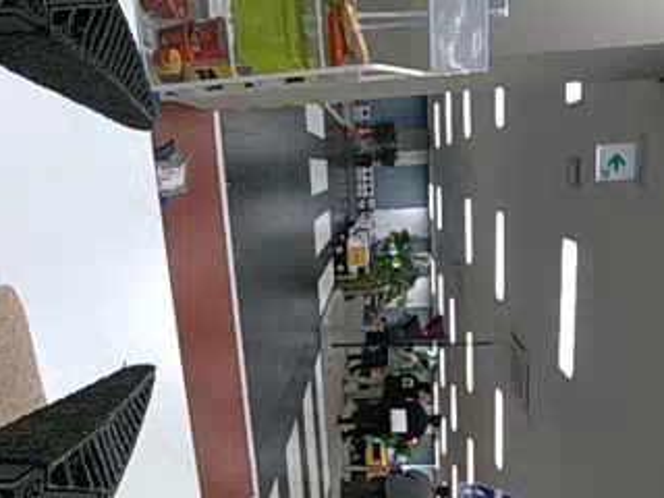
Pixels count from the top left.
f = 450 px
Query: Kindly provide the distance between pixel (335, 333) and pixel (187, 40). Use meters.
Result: 6.57
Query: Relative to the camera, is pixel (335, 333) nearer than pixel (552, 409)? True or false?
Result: False
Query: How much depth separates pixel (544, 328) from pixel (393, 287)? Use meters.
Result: 4.31
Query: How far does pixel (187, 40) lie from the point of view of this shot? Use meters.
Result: 1.43
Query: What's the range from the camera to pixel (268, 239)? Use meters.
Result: 4.14
